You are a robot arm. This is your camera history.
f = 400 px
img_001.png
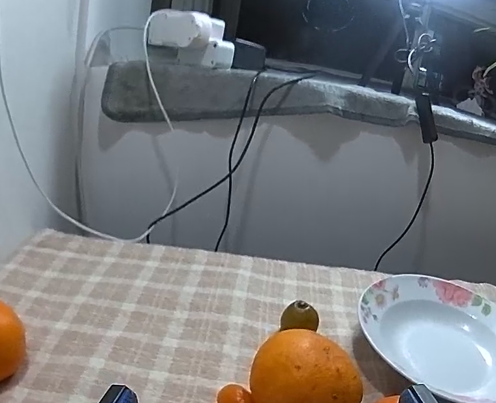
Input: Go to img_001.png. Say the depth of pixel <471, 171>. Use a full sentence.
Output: Pixel <471, 171> appears at a camera distance of 54.2 centimetres.
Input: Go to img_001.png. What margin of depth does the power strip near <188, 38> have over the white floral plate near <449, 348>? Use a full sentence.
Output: The offset in depth of the power strip near <188, 38> relative to the white floral plate near <449, 348> is 19.4 centimetres.
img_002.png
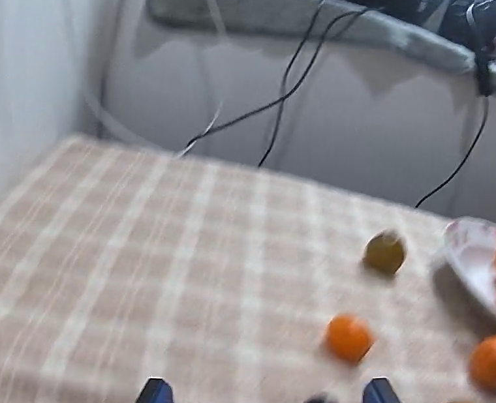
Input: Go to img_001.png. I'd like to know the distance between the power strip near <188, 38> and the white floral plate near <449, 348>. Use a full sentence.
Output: The distance separating the power strip near <188, 38> and the white floral plate near <449, 348> is roughly 47.6 centimetres.
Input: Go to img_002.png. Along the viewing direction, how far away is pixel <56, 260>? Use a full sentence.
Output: Pixel <56, 260> is at a depth of 23.7 centimetres.
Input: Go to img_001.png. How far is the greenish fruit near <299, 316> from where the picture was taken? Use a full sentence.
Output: Relative to the camera, the greenish fruit near <299, 316> sits at a depth of 31.4 centimetres.
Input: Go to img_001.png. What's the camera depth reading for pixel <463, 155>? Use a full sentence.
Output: The z-distance from the camera to pixel <463, 155> is 53.5 centimetres.
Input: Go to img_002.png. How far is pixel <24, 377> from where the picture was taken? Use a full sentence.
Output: From where the picture was taken, pixel <24, 377> is about 15.7 centimetres away.
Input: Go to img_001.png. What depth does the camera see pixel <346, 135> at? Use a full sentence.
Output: In camera coordinates, pixel <346, 135> has a depth of 54.2 centimetres.
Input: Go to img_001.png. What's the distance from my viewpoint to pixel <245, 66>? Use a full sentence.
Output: The image puts pixel <245, 66> at a depth of 54.8 centimetres.
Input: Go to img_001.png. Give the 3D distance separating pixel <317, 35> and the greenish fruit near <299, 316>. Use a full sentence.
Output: Measured point to point, pixel <317, 35> and the greenish fruit near <299, 316> are 116.0 centimetres apart.
